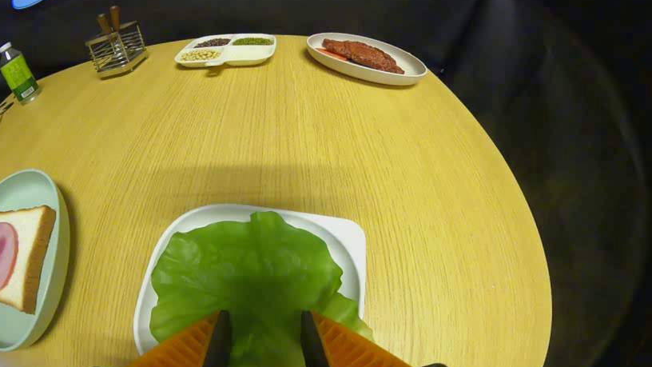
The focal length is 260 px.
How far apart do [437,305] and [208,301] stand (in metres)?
0.159

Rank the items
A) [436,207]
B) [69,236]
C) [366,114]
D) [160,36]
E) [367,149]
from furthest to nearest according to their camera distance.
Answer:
[160,36] > [366,114] > [367,149] > [436,207] > [69,236]

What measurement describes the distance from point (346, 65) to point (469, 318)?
0.362m

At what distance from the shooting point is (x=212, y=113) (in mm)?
267

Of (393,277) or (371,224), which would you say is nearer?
(393,277)

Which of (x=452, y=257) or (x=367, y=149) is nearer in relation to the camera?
(x=452, y=257)

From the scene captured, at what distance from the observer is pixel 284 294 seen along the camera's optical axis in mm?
131

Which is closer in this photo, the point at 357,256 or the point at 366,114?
the point at 357,256

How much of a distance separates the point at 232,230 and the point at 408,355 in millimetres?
153

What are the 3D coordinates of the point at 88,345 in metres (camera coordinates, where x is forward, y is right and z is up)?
(0.088, -0.159, -0.127)

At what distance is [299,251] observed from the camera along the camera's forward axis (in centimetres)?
14.6

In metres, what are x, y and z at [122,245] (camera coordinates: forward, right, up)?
(0.149, -0.152, -0.050)

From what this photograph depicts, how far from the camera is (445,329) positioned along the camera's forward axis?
15.0cm

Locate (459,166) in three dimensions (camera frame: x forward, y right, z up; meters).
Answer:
(0.274, 0.154, 0.026)

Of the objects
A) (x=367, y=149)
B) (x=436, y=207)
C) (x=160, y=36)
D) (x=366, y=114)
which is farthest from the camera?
(x=160, y=36)

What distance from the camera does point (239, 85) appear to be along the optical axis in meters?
0.314

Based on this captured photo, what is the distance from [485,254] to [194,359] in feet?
0.784

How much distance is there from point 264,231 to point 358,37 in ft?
1.638

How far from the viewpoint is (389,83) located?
0.355 meters

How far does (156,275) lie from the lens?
0.119m

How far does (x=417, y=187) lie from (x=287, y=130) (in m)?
0.142

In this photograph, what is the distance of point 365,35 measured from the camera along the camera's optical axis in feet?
1.906

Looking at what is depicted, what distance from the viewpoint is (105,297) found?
0.388 feet
